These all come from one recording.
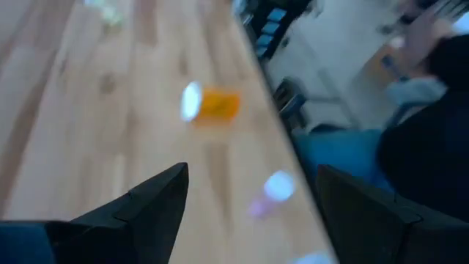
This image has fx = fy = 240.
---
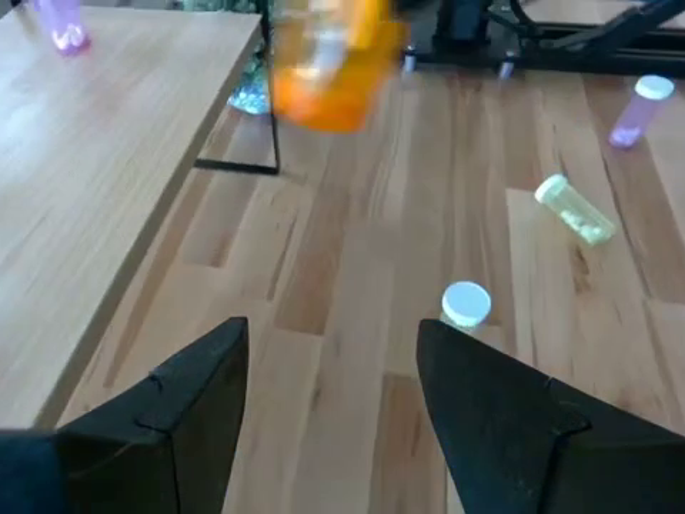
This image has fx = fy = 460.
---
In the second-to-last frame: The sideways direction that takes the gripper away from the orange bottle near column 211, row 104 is right.
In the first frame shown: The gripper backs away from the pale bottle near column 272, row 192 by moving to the left.
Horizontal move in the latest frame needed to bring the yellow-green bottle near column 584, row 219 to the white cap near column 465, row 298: left.
